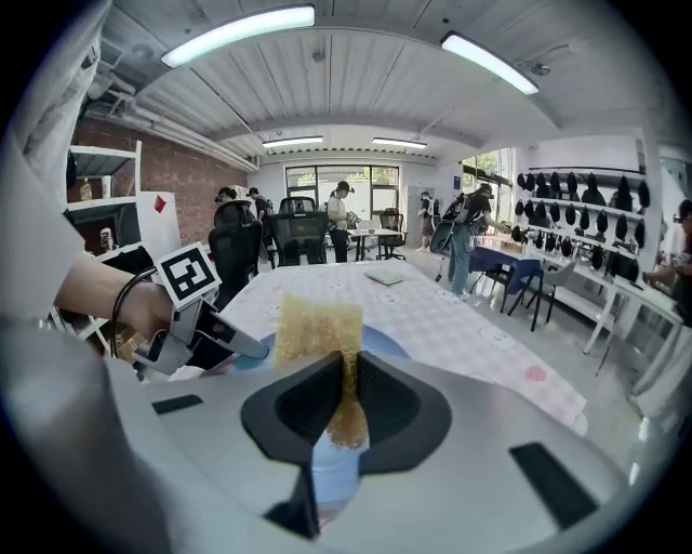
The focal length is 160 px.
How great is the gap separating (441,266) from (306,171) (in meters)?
4.124

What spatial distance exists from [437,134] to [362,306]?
12.660 ft

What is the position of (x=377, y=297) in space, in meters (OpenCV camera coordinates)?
(0.068, 0.068, 0.425)

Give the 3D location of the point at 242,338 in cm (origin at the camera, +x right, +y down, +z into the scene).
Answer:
(-15.1, 9.2, 18.9)

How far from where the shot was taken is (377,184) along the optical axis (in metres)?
4.444

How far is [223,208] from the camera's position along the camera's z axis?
2.588ft

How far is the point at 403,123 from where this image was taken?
7.613ft

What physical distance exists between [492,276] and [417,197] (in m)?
3.255

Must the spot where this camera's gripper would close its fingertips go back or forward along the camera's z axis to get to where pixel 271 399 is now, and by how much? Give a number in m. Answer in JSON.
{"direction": "back", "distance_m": 0.053}

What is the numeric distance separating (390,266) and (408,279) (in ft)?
0.475

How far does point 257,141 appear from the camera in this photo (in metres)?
2.600

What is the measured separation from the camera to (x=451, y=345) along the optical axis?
0.243m

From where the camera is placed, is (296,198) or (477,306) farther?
(477,306)

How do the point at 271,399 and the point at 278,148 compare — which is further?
the point at 278,148

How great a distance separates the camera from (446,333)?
0.896 feet

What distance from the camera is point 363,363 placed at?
0.091 metres

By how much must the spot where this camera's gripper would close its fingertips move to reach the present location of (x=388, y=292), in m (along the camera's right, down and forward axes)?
(0.109, 0.006, 0.337)

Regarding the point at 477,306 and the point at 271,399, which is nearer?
the point at 271,399

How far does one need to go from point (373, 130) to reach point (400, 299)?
381.4cm

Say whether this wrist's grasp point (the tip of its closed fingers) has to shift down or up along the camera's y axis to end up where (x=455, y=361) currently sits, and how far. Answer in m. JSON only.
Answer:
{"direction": "down", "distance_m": 0.089}

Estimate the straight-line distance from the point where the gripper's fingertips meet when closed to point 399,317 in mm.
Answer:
258

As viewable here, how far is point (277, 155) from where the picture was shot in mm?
3586

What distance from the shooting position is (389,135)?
9.552ft

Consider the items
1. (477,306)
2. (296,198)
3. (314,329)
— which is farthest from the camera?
(477,306)

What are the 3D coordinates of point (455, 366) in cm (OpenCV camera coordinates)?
(15.8, 14.5, 20.3)

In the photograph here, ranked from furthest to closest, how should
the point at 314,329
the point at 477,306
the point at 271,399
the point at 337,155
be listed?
1. the point at 337,155
2. the point at 477,306
3. the point at 314,329
4. the point at 271,399

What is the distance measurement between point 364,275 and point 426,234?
13.588 ft
